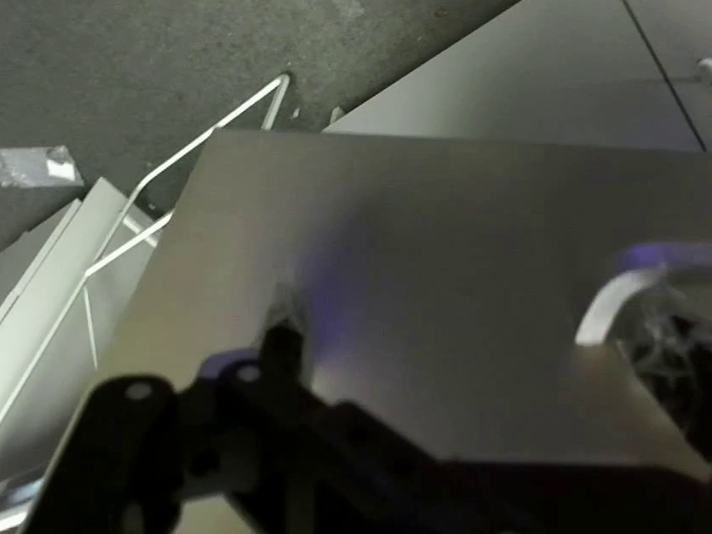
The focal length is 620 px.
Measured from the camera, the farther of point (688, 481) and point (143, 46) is point (143, 46).
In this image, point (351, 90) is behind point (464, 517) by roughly 1.25 meters.
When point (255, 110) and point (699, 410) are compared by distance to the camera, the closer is point (699, 410).
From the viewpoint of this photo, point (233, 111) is 1.39 meters away.
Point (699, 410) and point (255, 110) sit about 1.34 meters from each other.
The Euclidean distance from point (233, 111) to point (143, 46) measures 0.23 meters.
